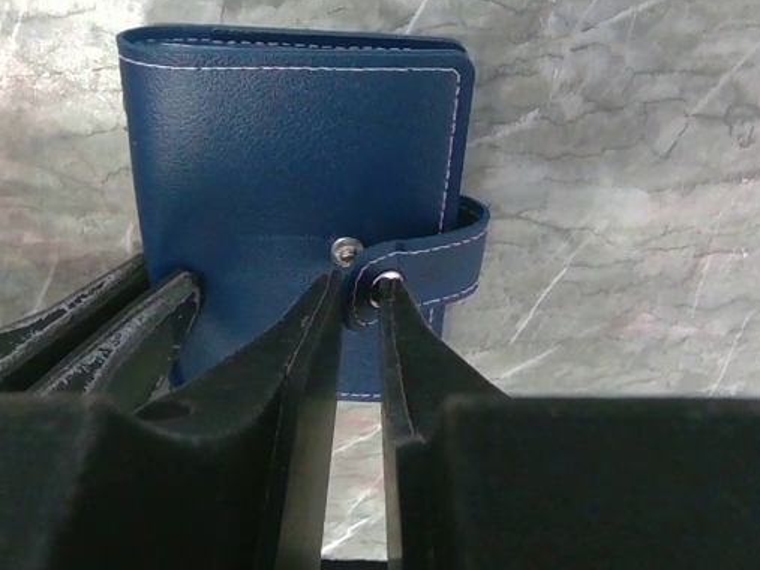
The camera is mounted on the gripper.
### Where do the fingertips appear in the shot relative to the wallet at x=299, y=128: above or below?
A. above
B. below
B

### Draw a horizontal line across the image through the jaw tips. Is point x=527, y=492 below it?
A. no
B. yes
B

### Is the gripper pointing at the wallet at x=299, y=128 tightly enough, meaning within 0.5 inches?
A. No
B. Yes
A

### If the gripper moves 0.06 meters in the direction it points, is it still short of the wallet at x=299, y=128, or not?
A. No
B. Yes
A

